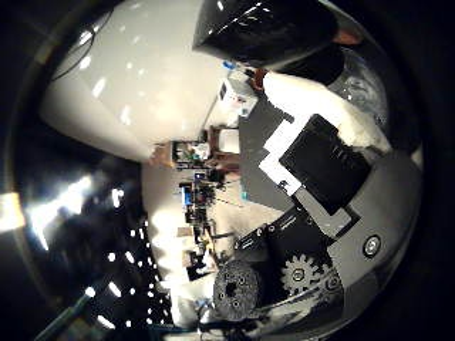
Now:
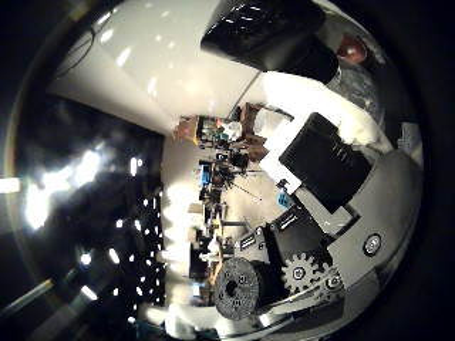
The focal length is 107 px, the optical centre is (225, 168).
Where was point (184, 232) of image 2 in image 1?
[177, 258]
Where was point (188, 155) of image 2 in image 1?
[166, 180]
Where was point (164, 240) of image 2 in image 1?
[159, 271]
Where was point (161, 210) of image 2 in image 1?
[150, 240]
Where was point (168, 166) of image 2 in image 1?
[149, 194]
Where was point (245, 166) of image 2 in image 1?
[222, 180]
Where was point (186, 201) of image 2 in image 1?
[173, 226]
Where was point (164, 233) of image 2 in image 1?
[158, 263]
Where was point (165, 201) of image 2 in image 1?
[152, 229]
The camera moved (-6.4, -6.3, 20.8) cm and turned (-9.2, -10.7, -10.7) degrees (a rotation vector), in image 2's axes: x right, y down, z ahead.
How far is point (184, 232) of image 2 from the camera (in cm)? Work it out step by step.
In image 1: (177, 258)
Lens distortion: too large to triangulate
Depth by eye ≈ 570.4 cm
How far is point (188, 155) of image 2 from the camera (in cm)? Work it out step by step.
In image 1: (166, 180)
Lens distortion: too large to triangulate
Depth by eye ≈ 601.0 cm
